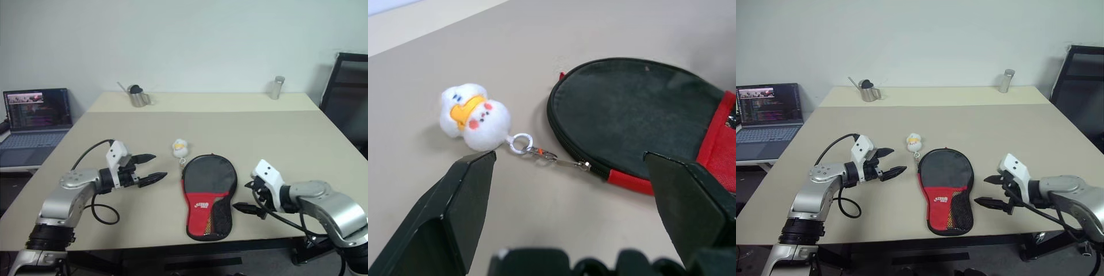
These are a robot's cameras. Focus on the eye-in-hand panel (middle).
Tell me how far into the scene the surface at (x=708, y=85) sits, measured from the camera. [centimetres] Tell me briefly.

The depth of the surface at (x=708, y=85) is 24.8 cm.

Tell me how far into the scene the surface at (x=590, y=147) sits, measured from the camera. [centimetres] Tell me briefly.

The depth of the surface at (x=590, y=147) is 19.8 cm.

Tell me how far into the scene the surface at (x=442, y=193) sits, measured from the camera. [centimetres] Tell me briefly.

The depth of the surface at (x=442, y=193) is 6.4 cm.

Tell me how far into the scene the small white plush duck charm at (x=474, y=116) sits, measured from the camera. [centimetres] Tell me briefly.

The depth of the small white plush duck charm at (x=474, y=116) is 18.9 cm.

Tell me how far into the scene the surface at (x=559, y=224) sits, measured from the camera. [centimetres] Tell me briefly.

The depth of the surface at (x=559, y=224) is 16.5 cm.

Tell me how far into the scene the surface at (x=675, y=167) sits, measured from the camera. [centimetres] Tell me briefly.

The depth of the surface at (x=675, y=167) is 8.0 cm.

